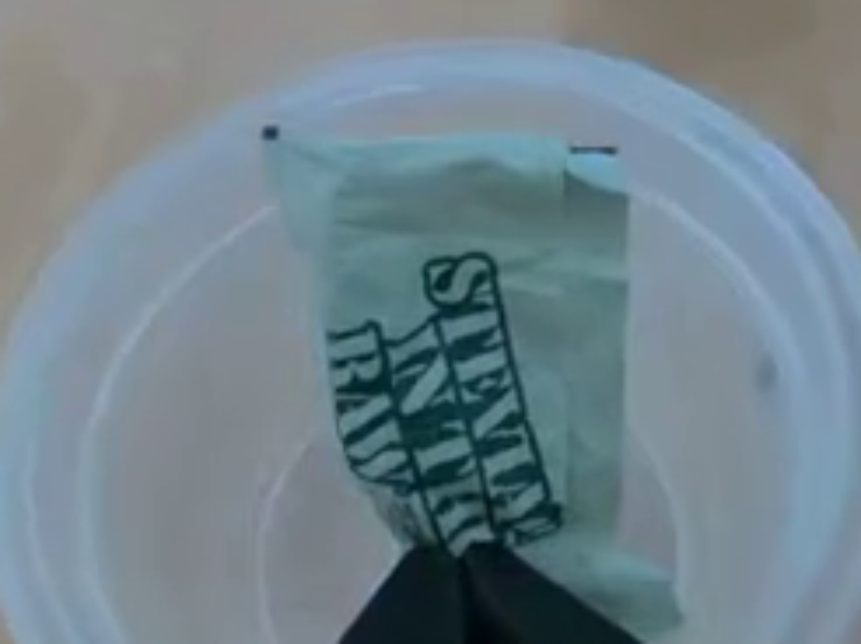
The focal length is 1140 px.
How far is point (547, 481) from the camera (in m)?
0.108
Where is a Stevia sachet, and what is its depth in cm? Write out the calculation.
Position in the image: (460, 358)
Edges: (327, 400), (626, 365)
Apparent size = √((626 − 327)² + (400 − 365)²) = 301 px
Physical size ≈ 2.8 cm
Distance from the camera = focal length × physical size / apparent size = 1140 × 2.8 / 301 = 10.6 cm
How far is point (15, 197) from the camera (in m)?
0.221
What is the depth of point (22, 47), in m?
0.242
